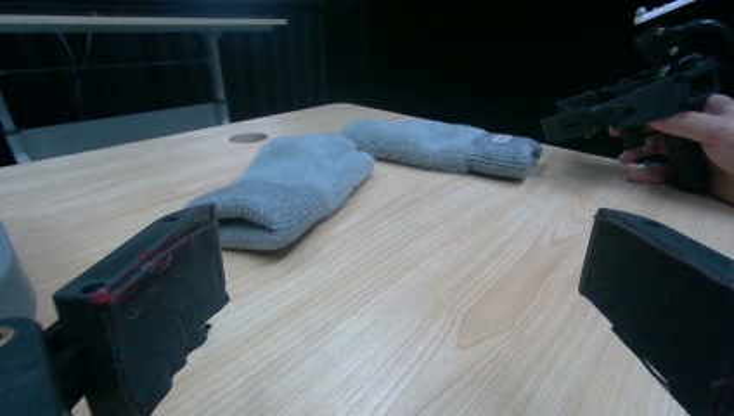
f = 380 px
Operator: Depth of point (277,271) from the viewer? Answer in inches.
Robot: About 9.3 inches from the camera.
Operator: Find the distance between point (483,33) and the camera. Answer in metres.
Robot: The depth is 0.756 metres.
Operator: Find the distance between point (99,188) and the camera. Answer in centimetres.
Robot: It's about 35.0 centimetres away.
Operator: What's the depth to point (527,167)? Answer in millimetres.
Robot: About 353 millimetres.
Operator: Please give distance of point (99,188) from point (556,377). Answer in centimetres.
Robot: It comes to 39.4 centimetres.
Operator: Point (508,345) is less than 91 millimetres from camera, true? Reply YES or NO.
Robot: NO.
